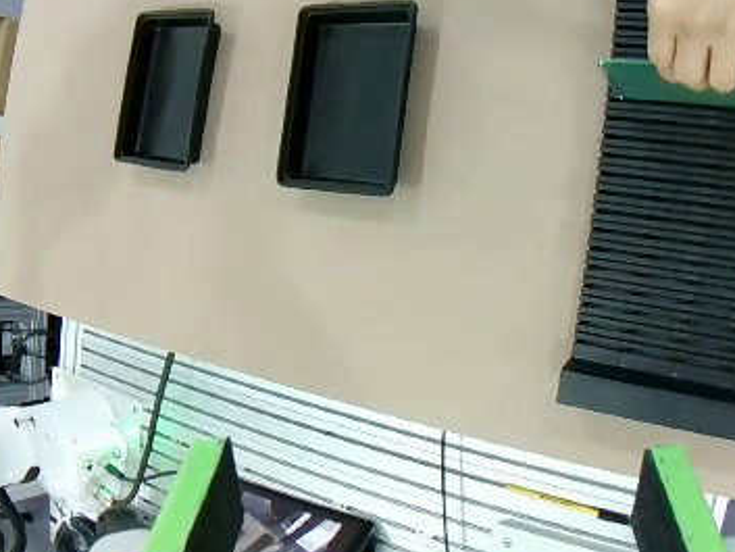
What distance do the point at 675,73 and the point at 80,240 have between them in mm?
802

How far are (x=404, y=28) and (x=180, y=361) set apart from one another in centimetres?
60.5

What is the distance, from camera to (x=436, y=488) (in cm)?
85.1

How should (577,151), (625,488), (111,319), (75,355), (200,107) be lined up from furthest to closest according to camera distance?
(75,355)
(111,319)
(200,107)
(625,488)
(577,151)

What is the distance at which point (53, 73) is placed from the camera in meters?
1.013

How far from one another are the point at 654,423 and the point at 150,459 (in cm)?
79.0

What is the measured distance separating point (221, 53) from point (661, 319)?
57.4 centimetres

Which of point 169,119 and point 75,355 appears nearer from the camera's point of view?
point 169,119

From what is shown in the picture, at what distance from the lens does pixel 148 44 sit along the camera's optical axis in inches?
35.03

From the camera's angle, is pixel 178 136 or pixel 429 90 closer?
pixel 429 90

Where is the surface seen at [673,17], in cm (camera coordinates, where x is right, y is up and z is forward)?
(19.2, 16.4, 42.2)

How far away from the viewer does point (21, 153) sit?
1.053m

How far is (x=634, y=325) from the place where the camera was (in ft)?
1.898

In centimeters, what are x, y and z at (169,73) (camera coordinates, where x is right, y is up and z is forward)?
(-24.9, 24.8, 87.8)

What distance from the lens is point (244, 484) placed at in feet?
3.262

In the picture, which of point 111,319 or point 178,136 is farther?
point 111,319

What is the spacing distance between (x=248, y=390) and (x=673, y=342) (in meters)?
0.609

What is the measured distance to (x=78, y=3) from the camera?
0.985m

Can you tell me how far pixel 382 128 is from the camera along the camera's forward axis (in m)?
0.724

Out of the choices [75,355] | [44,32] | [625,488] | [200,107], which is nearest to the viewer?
[625,488]

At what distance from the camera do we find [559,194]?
24.97 inches

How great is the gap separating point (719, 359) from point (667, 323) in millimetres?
52

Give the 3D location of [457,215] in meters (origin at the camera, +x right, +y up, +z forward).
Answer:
(0.083, 0.056, 0.686)
